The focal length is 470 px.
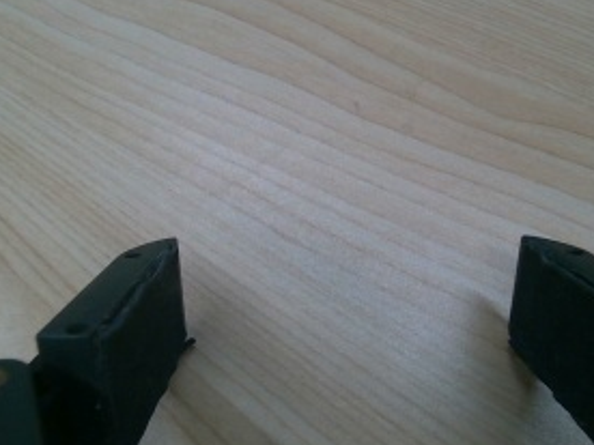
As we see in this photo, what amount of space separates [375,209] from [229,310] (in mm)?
44

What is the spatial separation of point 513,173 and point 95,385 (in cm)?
11.2

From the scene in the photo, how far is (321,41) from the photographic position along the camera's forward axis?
15.3 cm

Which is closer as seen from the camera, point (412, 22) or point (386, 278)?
point (386, 278)

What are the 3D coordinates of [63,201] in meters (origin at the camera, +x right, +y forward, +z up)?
(-0.060, 0.123, 0.006)

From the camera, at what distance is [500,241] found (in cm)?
11.4

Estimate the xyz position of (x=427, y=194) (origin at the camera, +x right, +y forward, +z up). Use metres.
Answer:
(0.034, 0.122, 0.007)

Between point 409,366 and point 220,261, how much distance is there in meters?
0.050

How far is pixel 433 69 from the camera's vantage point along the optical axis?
0.146 meters

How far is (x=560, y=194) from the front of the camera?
121 millimetres

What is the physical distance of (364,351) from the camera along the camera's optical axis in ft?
0.331

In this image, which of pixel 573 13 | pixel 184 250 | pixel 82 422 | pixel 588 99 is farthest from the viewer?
pixel 573 13

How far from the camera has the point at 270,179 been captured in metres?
0.125

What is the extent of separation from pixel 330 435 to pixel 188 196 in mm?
68

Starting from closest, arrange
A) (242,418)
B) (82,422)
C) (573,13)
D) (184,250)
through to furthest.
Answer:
(82,422), (242,418), (184,250), (573,13)

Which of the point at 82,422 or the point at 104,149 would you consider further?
the point at 104,149

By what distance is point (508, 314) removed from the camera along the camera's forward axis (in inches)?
4.10

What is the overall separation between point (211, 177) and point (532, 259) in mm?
80

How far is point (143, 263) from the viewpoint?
7.7 cm

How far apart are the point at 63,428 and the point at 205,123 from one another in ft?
0.306

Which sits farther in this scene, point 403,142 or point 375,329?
point 403,142

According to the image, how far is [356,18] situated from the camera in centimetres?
15.9

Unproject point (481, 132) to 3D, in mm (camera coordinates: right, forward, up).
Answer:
(53, 132, 26)
